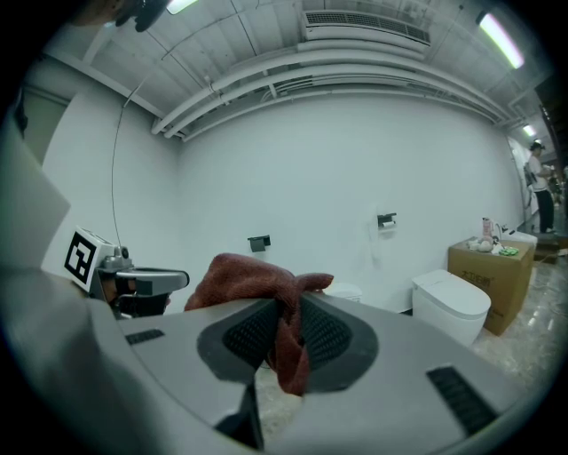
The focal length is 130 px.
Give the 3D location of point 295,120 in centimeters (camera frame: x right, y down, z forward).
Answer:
(7.2, -109.9, 118.3)

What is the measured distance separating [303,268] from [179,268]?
4.759ft

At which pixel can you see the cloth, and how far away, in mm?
(253, 275), 95 mm

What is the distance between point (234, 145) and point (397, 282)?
2210 millimetres

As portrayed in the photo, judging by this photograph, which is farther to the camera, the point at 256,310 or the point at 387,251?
the point at 387,251

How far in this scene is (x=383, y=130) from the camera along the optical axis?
3.375 ft

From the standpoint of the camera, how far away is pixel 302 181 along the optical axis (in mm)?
1180

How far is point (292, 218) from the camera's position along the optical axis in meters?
1.20

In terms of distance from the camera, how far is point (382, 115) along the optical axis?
102.3 cm

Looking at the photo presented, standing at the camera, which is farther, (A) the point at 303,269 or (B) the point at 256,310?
(A) the point at 303,269

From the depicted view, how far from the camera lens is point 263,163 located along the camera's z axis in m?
1.24

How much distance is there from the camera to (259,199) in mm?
1251

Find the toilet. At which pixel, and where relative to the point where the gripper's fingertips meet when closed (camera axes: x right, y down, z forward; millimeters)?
(343, 291), offset (376, 392, 721)

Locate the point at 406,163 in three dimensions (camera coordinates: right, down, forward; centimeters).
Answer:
(116.7, -62.3, 99.7)

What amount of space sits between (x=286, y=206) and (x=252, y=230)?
1.309ft

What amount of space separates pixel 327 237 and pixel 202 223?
4.386ft

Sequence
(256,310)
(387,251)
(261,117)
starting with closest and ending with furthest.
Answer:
(256,310), (387,251), (261,117)

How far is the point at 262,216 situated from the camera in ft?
4.09

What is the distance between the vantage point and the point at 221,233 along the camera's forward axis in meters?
1.32
